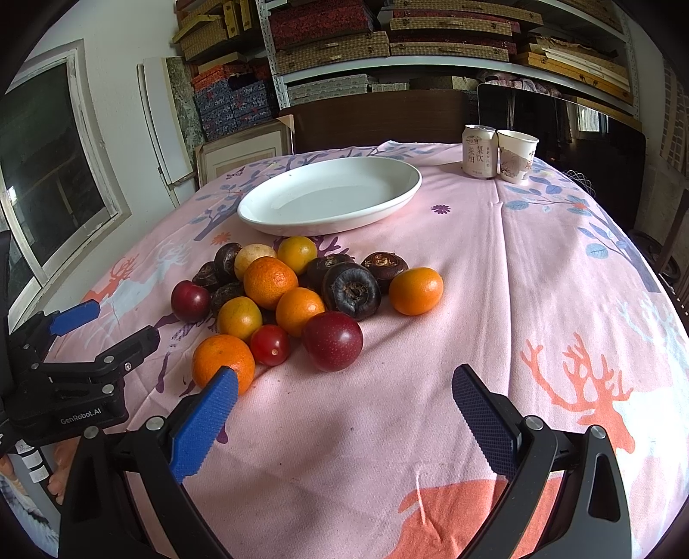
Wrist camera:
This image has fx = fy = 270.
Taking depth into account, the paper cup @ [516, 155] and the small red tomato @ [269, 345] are 0.436 metres apart.
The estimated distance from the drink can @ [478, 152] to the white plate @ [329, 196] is 0.260 metres.
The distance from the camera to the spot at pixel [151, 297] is 0.277 metres.
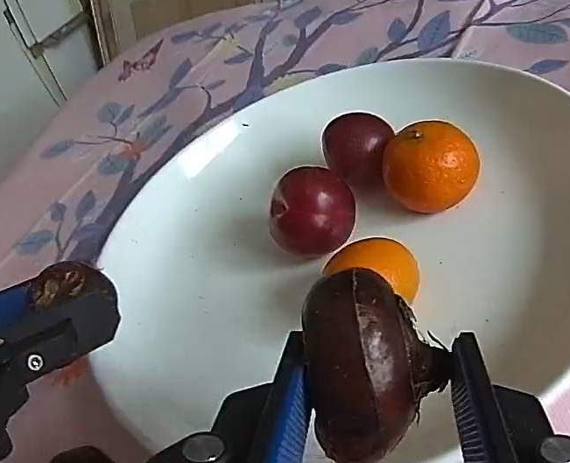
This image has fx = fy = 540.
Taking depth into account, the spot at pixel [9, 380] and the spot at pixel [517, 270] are 0.192 metres apart.
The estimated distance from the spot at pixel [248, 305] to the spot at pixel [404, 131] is 0.109 metres.
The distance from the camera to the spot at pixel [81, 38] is 1.422 metres.
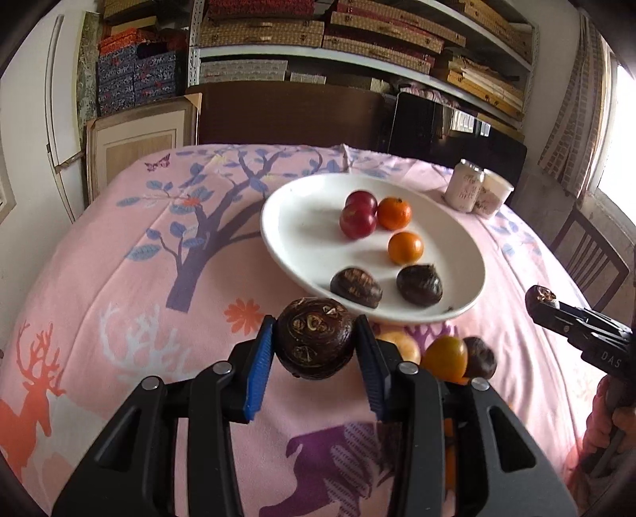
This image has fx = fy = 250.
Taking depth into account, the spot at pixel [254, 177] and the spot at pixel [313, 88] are 0.797 metres apart.
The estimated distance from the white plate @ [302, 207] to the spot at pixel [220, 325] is 0.179 metres.
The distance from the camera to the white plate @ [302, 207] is 0.298 metres.
